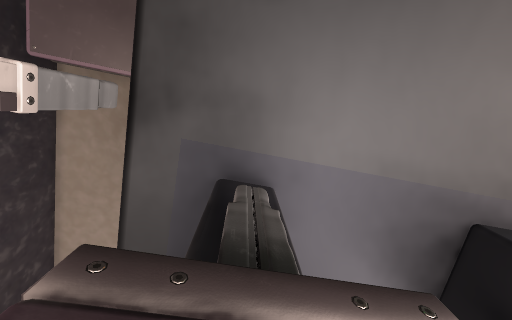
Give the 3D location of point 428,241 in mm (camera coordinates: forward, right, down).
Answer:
(299, 221, 104)

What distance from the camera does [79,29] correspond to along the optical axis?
0.709m

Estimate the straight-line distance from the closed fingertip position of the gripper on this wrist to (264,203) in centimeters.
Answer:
3.5

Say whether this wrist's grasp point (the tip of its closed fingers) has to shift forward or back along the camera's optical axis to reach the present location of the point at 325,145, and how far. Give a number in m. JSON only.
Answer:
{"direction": "forward", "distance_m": 0.084}

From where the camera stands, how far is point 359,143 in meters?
0.267

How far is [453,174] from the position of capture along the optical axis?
0.280 meters

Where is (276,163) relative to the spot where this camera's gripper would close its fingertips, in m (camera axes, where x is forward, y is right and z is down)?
(0.086, 0.029, -0.028)

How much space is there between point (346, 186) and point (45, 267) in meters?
1.432

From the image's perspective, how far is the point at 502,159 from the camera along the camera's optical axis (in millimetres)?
278

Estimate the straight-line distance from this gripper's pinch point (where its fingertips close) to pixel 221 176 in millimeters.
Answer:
95

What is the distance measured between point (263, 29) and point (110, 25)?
707 millimetres

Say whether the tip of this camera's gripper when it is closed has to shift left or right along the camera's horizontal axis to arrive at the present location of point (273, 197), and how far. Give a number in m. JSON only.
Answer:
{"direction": "right", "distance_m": 0.023}

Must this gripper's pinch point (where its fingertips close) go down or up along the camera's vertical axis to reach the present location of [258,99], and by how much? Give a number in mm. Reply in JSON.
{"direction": "up", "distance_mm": 97}

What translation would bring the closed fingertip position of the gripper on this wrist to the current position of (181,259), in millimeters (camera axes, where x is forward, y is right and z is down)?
(-114, -17, -3)

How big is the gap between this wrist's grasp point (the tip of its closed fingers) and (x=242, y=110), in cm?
11.2

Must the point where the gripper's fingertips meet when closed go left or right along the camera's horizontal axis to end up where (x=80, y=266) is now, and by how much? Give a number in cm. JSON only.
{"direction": "left", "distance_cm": 3.9}

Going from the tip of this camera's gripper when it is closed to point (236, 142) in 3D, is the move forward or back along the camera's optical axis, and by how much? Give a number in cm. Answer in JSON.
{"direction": "forward", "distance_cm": 7.9}

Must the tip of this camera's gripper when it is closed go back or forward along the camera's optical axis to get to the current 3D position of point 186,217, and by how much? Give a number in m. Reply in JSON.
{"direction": "forward", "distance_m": 0.097}

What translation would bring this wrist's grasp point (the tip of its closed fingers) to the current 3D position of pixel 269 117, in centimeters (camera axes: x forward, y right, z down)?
(7.4, 2.0, -7.8)

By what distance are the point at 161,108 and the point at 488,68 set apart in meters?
0.356
